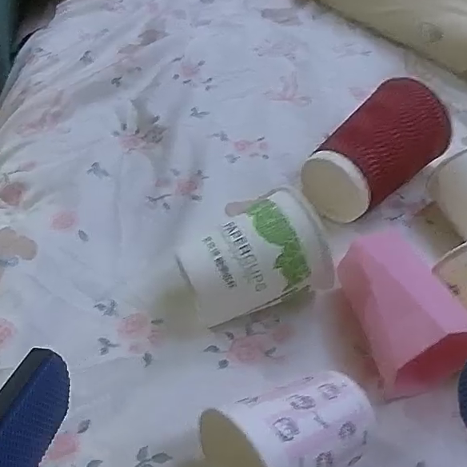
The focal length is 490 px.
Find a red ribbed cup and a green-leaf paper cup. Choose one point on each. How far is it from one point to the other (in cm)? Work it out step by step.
Red ribbed cup: at (380, 149), depth ~ 37.2 cm
Green-leaf paper cup: at (252, 257), depth ~ 28.5 cm
Offset in the image plane ~ 12.3 cm
Depth offset = 37.2 - 28.5 = 8.7 cm
Total distance = sqrt(offset in the image plane**2 + depth offset**2) = sqrt(12.3**2 + 8.7**2) = 15.1 cm
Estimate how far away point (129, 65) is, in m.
0.495
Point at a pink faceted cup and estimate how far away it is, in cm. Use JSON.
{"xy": [404, 317], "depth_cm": 26.9}
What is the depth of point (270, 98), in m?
0.490
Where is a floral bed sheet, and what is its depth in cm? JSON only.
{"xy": [116, 153], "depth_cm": 40.8}
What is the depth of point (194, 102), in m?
0.471
